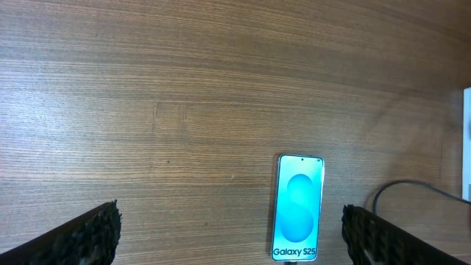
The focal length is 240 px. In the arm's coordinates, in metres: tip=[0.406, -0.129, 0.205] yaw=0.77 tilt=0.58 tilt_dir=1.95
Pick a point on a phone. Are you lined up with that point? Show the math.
Phone: at (299, 179)
Where the gripper would land: (193, 171)
Offset right in the image ~ 0.147 m
Offset up in the image ~ -0.013 m
Image right, in the arm's axes = (cos(yaw), sin(yaw)) = (cos(0.77), sin(0.77)) = (0.718, 0.696)
Image up, in the arm's axes = (-sin(yaw), cos(yaw)) = (-0.696, 0.718)
Move = offset right * image right + offset up * image up = 0.147 * (0.718, 0.696) + (-0.013) * (-0.696, 0.718) = (0.115, 0.093) m
Goal = tip + move = (0.406, -0.129) + (0.115, 0.093) = (0.521, -0.036) m
Distance to move = sqrt(0.115**2 + 0.093**2) = 0.148 m
Lined up (within 0.02 m)? 0.148 >= 0.02, so no
